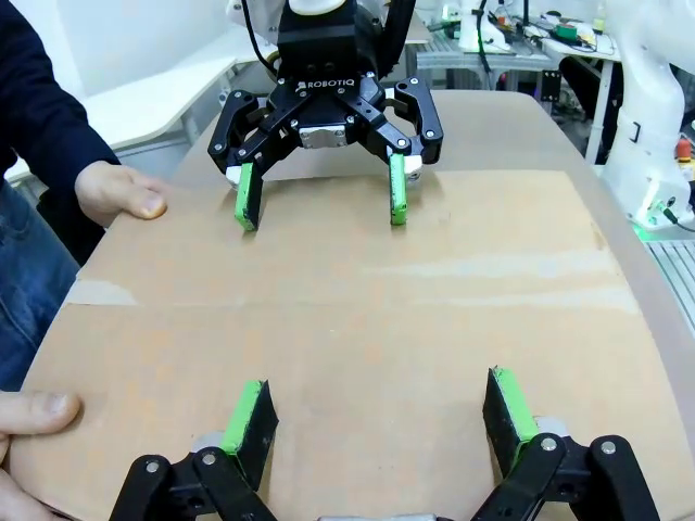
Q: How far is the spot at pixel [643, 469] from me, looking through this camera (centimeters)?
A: 10.2 centimeters
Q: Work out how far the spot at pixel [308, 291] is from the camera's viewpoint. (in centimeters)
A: 19.9 centimeters
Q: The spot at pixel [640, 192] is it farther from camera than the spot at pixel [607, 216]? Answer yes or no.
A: yes
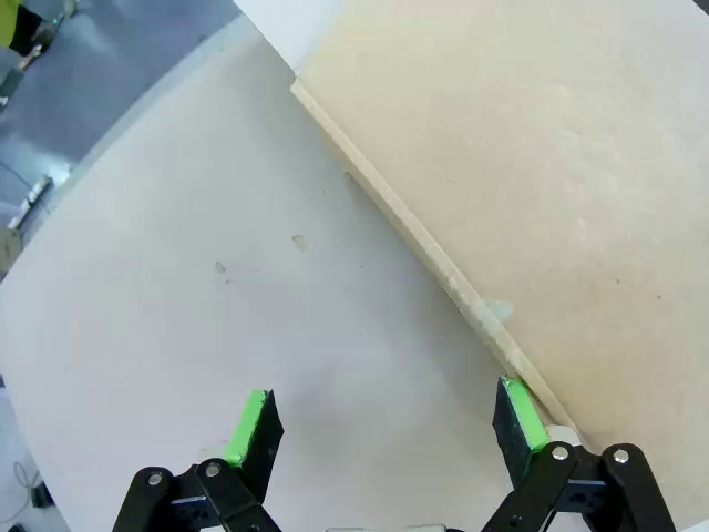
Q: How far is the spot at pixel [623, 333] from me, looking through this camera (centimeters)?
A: 10.1 centimeters
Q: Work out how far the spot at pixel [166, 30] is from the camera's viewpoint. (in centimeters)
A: 147.3 centimeters
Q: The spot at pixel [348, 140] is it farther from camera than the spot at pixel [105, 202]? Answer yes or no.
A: no
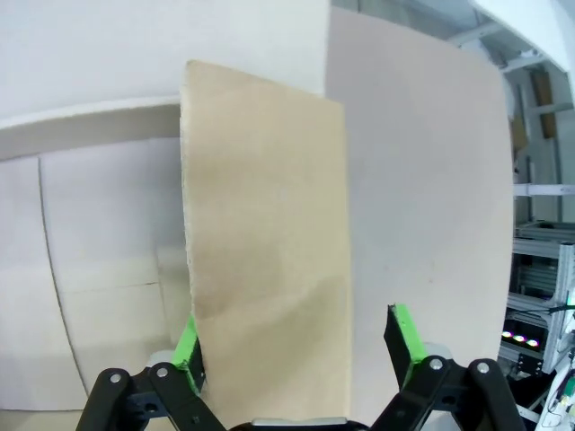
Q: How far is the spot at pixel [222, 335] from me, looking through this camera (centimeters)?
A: 14.2 centimeters
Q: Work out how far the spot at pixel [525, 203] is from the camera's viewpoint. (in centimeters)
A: 176.5 centimeters
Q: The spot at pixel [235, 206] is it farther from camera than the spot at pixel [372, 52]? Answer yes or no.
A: no
